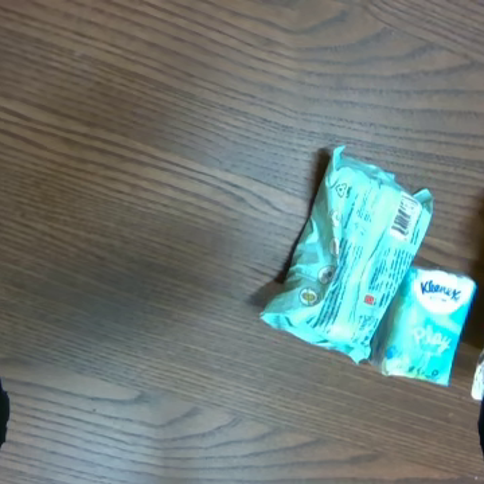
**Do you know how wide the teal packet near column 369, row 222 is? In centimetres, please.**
Roughly 6.9 centimetres

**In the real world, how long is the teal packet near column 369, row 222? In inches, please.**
Roughly 4.7 inches

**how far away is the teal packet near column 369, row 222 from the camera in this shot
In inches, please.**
Roughly 10.7 inches

